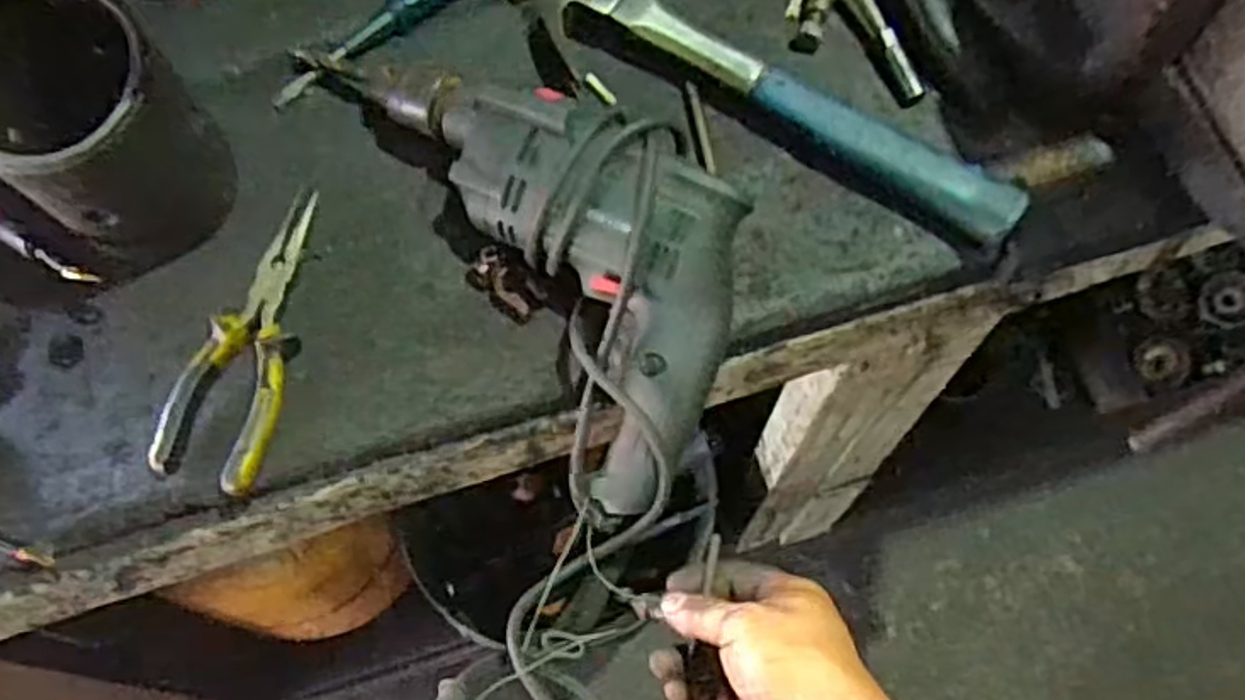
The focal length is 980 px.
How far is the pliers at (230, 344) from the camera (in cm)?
59.4
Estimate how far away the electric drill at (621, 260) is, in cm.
56.1
